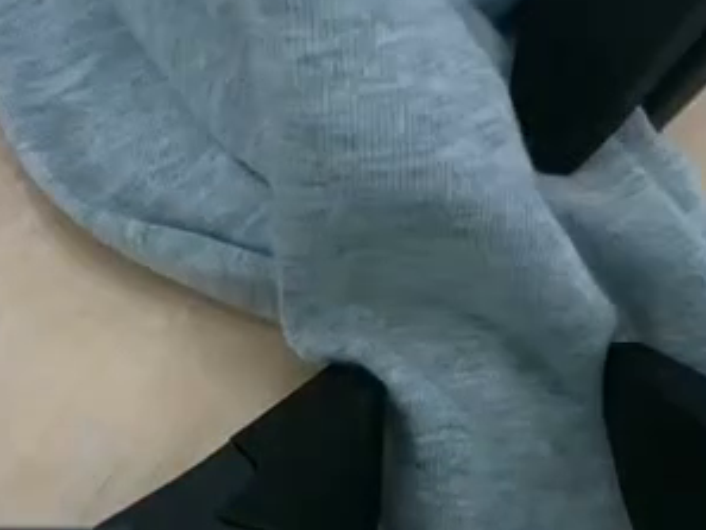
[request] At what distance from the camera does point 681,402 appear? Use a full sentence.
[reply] Point 681,402 is at a depth of 77mm.
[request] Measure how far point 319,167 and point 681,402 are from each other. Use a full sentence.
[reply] In the real scene, point 319,167 and point 681,402 are separated by 53mm, point to point.
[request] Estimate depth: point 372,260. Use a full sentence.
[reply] The photo places point 372,260 at a depth of 107mm.
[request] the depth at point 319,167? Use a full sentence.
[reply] The distance from the camera to point 319,167 is 103mm.
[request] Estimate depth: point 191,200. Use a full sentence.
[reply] The camera is separated from point 191,200 by 114mm.
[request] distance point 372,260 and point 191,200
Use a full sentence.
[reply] From point 372,260 to point 191,200 it is 28mm.
